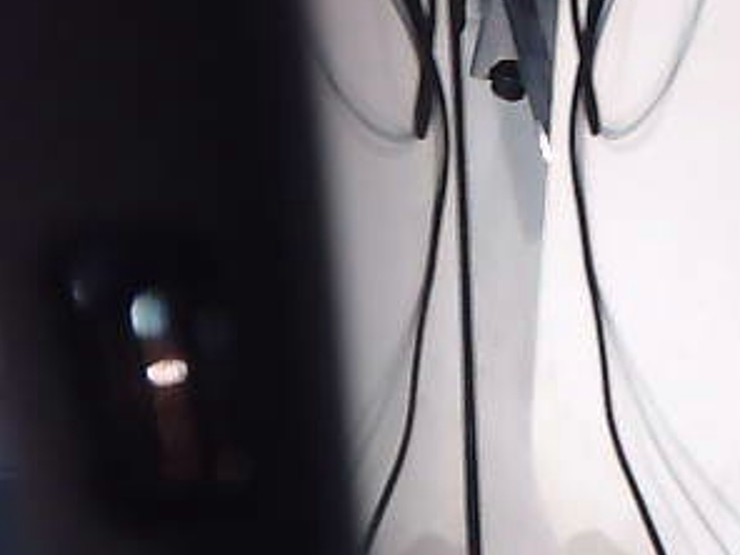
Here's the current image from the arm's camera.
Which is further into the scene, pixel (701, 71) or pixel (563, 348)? pixel (563, 348)
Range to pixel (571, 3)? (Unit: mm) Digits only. 475
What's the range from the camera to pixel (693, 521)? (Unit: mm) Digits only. 404
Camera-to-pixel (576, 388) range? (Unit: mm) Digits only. 488
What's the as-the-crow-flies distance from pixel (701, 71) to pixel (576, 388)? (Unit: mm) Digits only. 159
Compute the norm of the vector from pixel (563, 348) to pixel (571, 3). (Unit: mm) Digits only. 146
